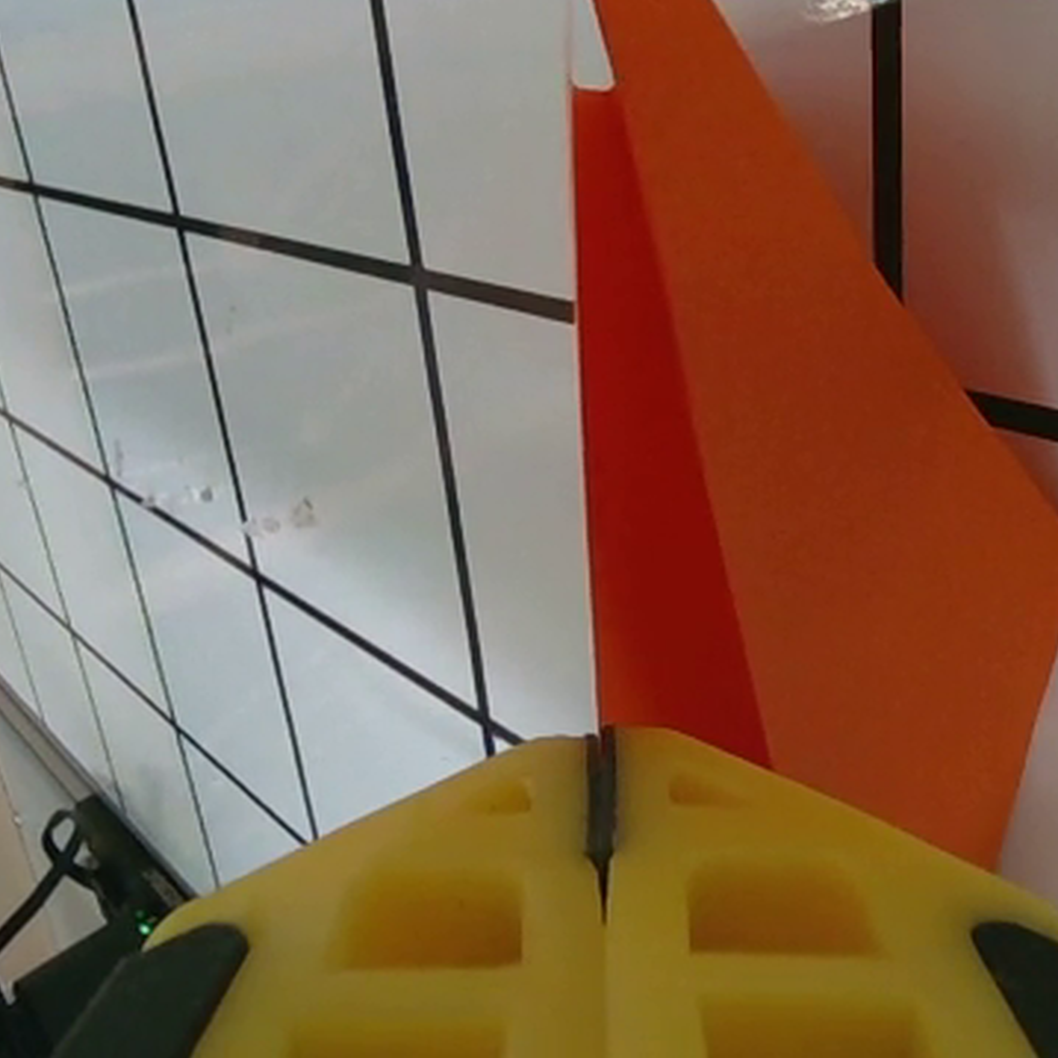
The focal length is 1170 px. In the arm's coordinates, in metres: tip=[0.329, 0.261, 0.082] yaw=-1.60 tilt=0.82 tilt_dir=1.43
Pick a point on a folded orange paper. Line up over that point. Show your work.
Folded orange paper: pixel (800, 505)
Going straight down, the gripper lands at: (963, 548)
Offset right in the image: about -0.011 m
Offset up in the image: about 0.008 m
Image right, in the arm's axes = (cos(yaw), sin(yaw)) = (cos(-1.60), sin(-1.60)) = (-0.029, -1.000)
Image up, in the arm's axes = (-sin(yaw), cos(yaw)) = (1.000, -0.029)
Move = offset right * image right + offset up * image up = -0.011 * (-0.029, -1.000) + 0.008 * (1.000, -0.029) = (0.008, 0.011) m
Target = tip + move = (0.329, 0.261) + (0.008, 0.011) = (0.337, 0.272) m
Distance to move = sqrt(0.008^2 + 0.011^2) = 0.014 m
Lined up before moving (within 0.02 m)? 0.014 < 0.02, so yes
